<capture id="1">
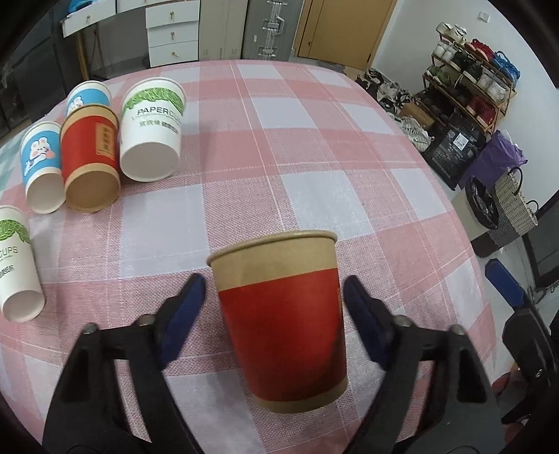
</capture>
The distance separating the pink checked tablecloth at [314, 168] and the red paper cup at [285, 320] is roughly 18 cm.
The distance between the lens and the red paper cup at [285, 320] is 9 cm.
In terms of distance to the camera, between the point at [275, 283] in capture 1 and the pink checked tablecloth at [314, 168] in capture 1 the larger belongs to the pink checked tablecloth at [314, 168] in capture 1.
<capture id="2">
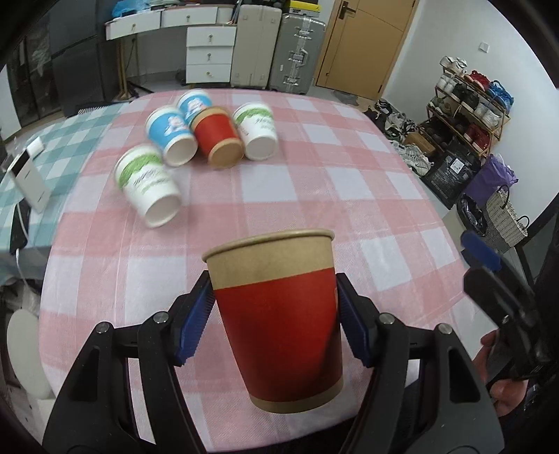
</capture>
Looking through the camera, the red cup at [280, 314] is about 8 cm away.
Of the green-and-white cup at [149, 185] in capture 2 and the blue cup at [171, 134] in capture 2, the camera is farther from the blue cup.
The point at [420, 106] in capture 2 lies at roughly 184 cm from the camera.
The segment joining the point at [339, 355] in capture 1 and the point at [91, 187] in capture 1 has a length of 22 cm.
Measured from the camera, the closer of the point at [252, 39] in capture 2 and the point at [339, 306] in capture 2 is the point at [339, 306] in capture 2.
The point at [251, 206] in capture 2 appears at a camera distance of 31 cm.
